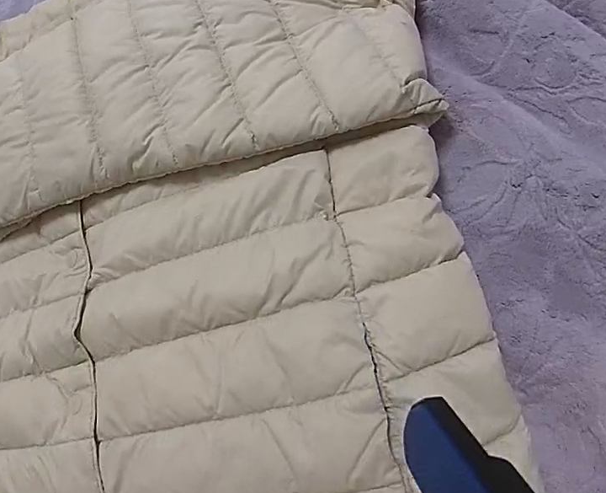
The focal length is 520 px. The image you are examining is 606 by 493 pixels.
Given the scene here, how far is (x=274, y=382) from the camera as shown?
20.0cm

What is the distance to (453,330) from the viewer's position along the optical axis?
0.663 feet

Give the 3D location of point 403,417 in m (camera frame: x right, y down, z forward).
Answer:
(0.040, 0.063, 0.187)

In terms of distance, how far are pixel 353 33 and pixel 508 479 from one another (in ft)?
0.729

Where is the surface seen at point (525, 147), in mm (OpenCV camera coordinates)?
(108, -46, 229)

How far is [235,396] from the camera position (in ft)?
0.662

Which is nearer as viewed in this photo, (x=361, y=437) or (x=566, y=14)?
(x=361, y=437)

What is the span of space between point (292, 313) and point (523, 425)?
10.9cm

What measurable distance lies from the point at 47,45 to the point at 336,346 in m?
0.252

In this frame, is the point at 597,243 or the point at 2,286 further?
the point at 2,286

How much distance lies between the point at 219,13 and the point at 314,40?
5.7cm

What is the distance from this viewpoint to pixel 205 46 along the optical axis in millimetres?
258

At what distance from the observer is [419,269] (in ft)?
0.703

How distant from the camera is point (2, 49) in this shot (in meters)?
0.326

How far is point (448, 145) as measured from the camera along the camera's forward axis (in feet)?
0.796

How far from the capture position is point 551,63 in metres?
0.238

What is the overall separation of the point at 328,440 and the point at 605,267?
141 millimetres

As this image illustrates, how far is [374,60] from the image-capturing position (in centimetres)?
23.7

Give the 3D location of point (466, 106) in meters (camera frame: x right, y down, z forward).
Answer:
(0.084, -0.068, 0.246)

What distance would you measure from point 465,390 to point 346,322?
5.6cm

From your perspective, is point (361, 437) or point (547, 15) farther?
point (547, 15)
